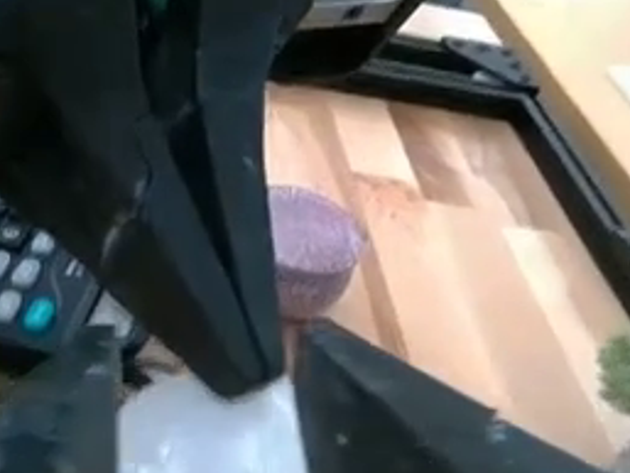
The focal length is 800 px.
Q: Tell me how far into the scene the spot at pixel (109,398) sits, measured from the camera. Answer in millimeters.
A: 88
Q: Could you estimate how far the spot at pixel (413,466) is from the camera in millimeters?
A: 75
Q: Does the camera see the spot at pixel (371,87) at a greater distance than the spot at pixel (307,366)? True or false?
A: True
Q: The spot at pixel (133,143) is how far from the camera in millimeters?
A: 134
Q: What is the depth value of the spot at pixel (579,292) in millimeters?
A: 482
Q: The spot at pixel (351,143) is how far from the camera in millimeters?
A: 536
